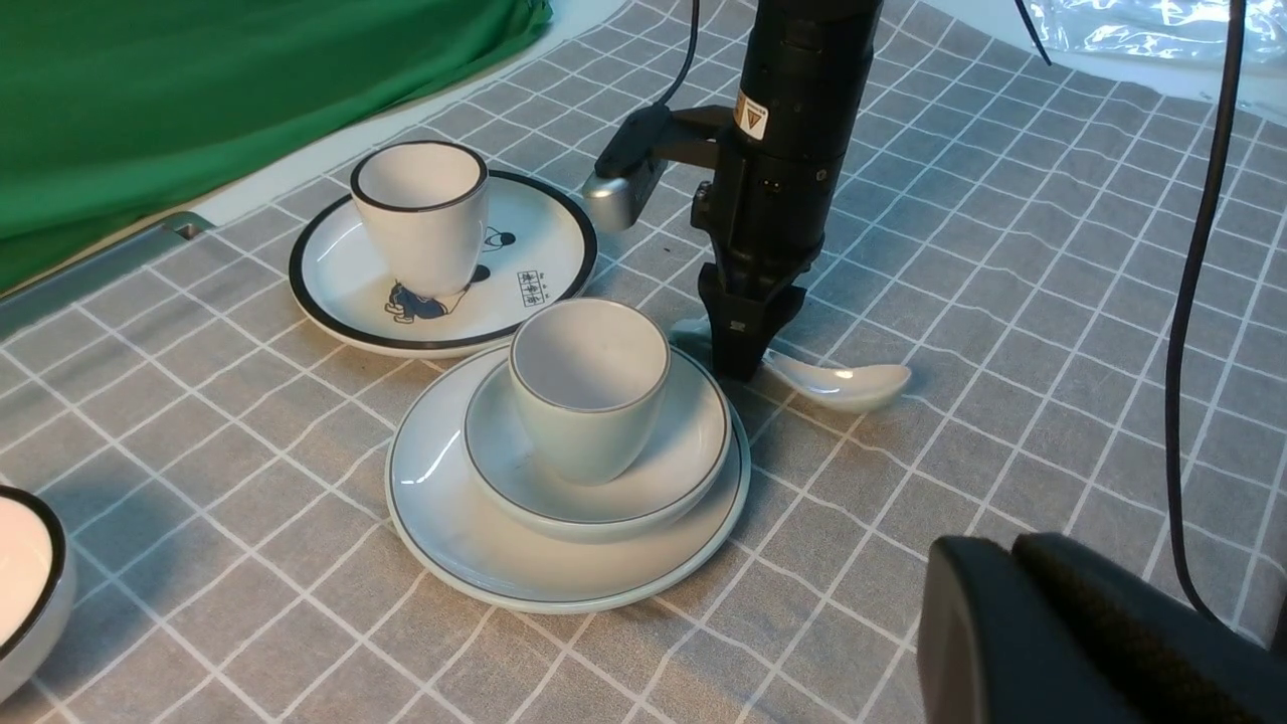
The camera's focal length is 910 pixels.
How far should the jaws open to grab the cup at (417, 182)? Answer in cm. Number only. 7.0
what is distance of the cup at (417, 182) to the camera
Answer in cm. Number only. 54.6
